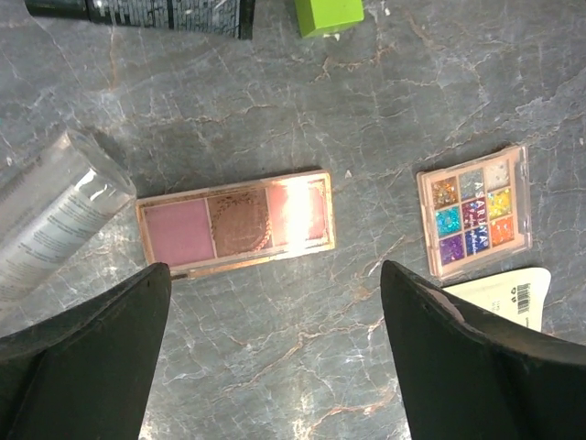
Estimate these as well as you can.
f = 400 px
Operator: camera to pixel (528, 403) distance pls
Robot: around 6.2 centimetres
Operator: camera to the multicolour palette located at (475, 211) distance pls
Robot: around 25.5 centimetres
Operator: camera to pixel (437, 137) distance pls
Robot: around 24.1 centimetres
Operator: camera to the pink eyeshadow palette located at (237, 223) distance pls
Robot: around 21.1 centimetres
